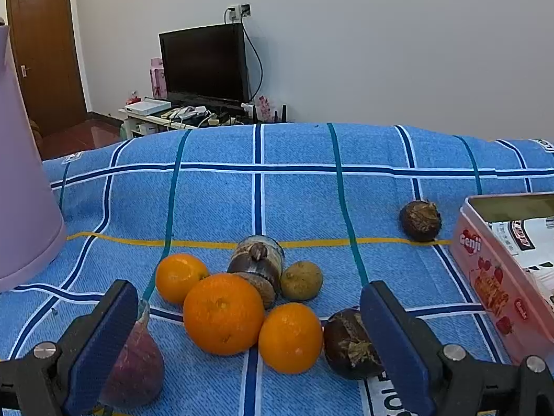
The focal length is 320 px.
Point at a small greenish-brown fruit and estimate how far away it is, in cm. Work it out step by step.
Position in the image: (303, 276)
Edges: (280, 280), (322, 280)
Apparent size = 322 − 280 = 42 px
Physical size ≈ 2.8 cm
Distance = focal length × physical size ÷ apparent size = 320 × 2.8 ÷ 42 = 21.3 cm
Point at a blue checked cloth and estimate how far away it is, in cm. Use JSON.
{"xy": [297, 184], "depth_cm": 29.4}
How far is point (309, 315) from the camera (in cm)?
16.3
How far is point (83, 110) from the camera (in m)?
3.92
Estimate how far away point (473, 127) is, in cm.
100.9
